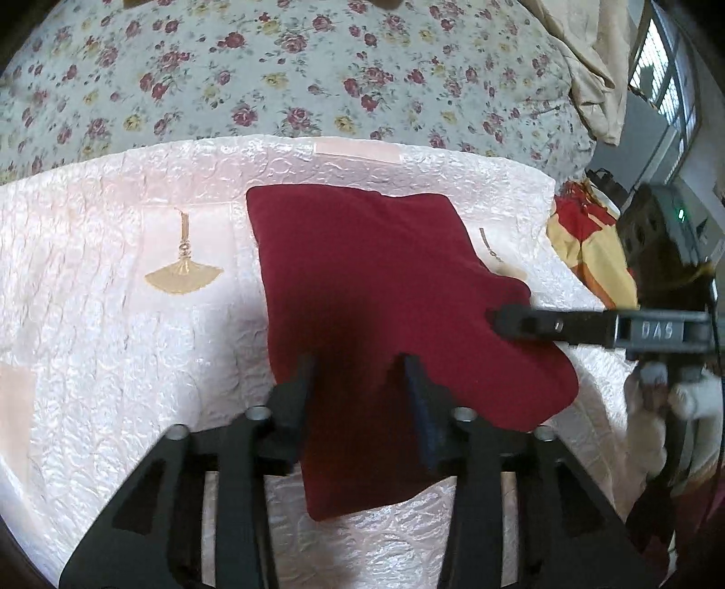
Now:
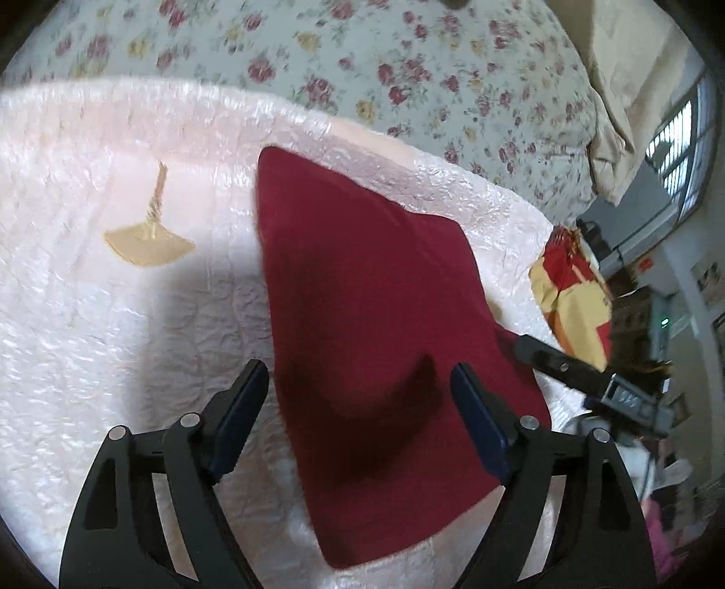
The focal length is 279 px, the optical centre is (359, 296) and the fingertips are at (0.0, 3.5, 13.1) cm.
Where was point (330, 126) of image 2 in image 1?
[316, 146]
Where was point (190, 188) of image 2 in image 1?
[211, 227]
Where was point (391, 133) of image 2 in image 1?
[374, 137]
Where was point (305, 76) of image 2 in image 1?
[283, 110]
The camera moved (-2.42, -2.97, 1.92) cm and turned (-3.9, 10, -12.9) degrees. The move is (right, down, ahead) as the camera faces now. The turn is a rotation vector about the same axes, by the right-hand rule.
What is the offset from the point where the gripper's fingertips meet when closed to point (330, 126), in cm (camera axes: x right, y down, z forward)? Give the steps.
In image 1: (316, 146)
Lens distortion: too large to triangulate
Estimated depth ≈ 21.8 cm
Right of the camera ≈ -2.6 cm
Down from the camera ≈ -15.4 cm
Offset = (right, down, depth) - fingertips = (-2.6, -15.4, 21.8) - (0.0, 3.5, 13.1) = (-2.6, -18.9, 8.7) cm
If I closed now, would that point be between the fingertips? no
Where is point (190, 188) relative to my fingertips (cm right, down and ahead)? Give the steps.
In image 1: (211, 227)
Lens distortion: too large to triangulate
Estimated depth ≈ 19.4 cm
Right of the camera ≈ -14.5 cm
Down from the camera ≈ -9.3 cm
Offset = (right, down, depth) - fingertips = (-14.5, -9.3, 19.4) - (0.0, 3.5, 13.1) = (-14.5, -12.8, 6.3) cm
If I closed now, would that point be between the fingertips? no
